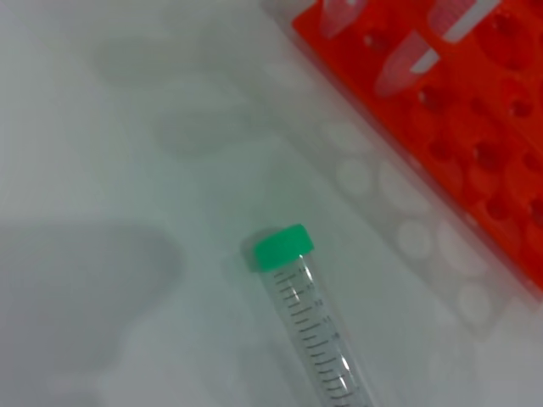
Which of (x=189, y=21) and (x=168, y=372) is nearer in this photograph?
(x=168, y=372)

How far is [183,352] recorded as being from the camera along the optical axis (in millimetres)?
168

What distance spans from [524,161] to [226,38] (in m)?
0.14

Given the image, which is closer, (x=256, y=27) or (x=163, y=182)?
(x=163, y=182)

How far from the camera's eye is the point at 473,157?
0.728 ft

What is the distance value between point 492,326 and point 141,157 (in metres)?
0.15

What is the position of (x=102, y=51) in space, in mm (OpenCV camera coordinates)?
(-60, -57, 191)

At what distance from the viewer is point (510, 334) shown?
21.3 centimetres

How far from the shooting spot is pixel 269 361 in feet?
0.58

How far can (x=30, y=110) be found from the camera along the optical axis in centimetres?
17.5

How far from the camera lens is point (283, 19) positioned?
22.2 cm

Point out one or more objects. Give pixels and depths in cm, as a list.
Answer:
- rack (475, 110): 22.5 cm
- tube (314, 339): 17.4 cm

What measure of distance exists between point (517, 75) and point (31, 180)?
16.7 cm

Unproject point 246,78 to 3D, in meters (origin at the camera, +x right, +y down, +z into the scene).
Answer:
(-0.008, -0.051, 0.208)

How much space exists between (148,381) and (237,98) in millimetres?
108

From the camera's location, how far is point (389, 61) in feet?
0.66

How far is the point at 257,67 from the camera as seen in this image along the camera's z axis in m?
0.21
